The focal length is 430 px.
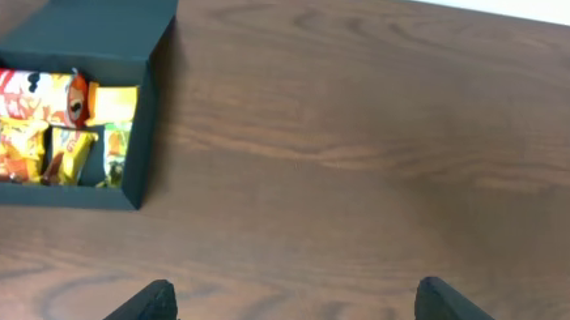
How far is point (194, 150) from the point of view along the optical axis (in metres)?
0.588

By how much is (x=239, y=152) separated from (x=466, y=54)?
0.423m

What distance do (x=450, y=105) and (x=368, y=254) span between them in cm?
28.2

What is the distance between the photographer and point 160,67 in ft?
2.107

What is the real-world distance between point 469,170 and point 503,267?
0.141 metres

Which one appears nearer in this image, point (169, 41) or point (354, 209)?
point (354, 209)

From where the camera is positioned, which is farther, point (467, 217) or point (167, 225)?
point (467, 217)

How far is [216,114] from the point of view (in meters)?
0.616

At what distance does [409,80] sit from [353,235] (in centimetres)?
27.8

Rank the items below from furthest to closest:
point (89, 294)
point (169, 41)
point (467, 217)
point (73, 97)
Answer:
point (169, 41) > point (467, 217) > point (73, 97) > point (89, 294)

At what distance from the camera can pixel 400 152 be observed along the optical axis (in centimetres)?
61.7

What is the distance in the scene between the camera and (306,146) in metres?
0.606

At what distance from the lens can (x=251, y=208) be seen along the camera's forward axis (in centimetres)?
56.0

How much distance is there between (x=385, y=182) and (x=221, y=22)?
14.38 inches

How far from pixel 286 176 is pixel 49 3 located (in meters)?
0.472

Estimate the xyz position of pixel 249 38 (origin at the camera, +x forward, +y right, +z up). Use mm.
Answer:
(682, -57, 196)

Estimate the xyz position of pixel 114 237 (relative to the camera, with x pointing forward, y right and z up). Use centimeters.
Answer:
(52.8, -21.1, -9.6)

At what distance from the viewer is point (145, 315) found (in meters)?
0.076

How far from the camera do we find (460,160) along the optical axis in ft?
2.035

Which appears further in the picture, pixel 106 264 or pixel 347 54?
pixel 347 54

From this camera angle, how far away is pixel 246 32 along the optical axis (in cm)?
68.7

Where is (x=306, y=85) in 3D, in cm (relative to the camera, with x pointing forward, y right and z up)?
(65.2, 3.4, 11.5)

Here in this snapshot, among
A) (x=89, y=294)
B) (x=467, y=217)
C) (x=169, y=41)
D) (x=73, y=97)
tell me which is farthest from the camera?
(x=169, y=41)
